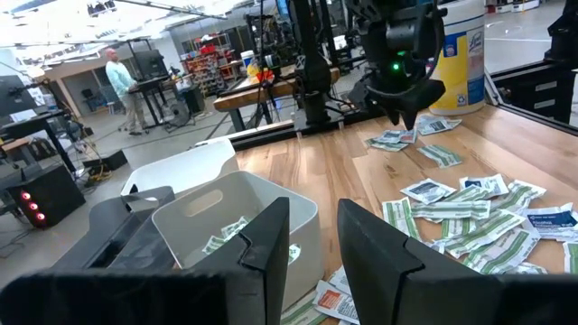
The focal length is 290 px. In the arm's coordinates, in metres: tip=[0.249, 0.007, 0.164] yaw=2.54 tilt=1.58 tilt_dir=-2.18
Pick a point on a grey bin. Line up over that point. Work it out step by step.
Grey bin: pixel (229, 221)
Where the gripper would land: below the picture
Gap right in the picture ≈ -0.136 m
Gap up in the picture ≈ 0.269 m
Picture right, in the arm's axes = (cos(yaw), sin(yaw)) = (cos(2.54), sin(2.54)) = (-0.824, 0.566)
Picture up, in the arm's axes = (-sin(yaw), cos(yaw)) = (-0.566, -0.824)
Move = gap right × picture right + gap up × picture up = -0.136 × (-0.824, 0.566) + 0.269 × (-0.566, -0.824) = (-0.040, -0.299) m
Target = tip + move = (0.249, 0.007) + (-0.040, -0.299) = (0.209, -0.292) m
Length of the move = √((-0.040)² + (-0.299)²) = 0.302 m
Already lined up (within 0.02 m)? 0.302 ≥ 0.02, so no
